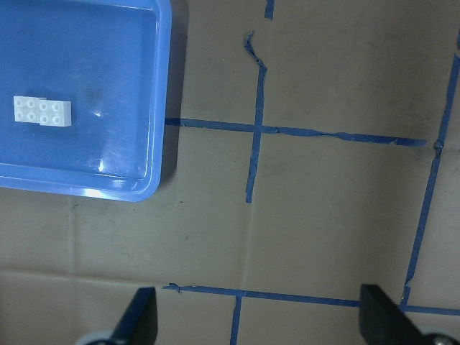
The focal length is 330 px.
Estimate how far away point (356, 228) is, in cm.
45.7
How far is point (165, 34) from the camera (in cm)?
39.0
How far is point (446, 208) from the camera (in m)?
0.45
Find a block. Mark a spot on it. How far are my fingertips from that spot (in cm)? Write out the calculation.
Where the fingertips would meet: pixel (256, 295), depth ≈ 16.0 cm
Block: pixel (54, 113), depth ≈ 41.5 cm
Forward = object depth - fingertip depth = 41.5 - 16.0 = 25.5 cm
Right of the fingertips ≈ -23.5 cm
Down from the fingertips ≈ -13.1 cm
Distance = √(forward² + right² + down²) = √(25.5² + (-23.5)² + (-13.1)²) = 37.1 cm
